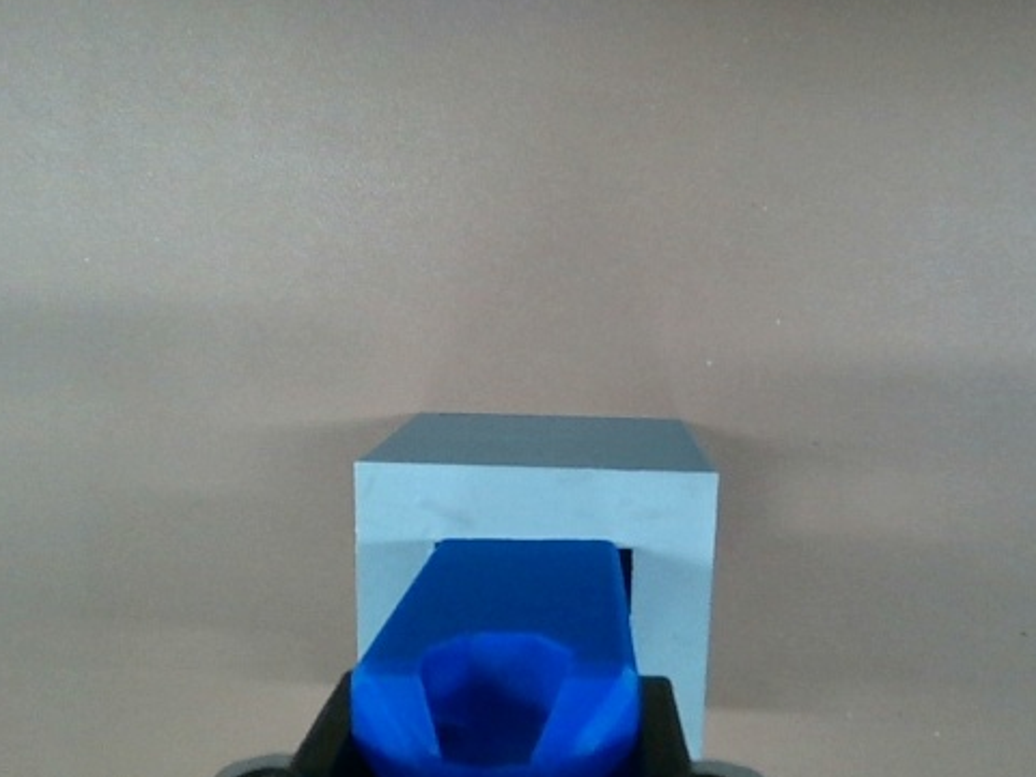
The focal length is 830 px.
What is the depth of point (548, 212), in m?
0.270
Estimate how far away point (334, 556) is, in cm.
28.9
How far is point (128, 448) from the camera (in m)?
0.284
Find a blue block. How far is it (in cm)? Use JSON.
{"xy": [496, 691], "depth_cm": 14.3}
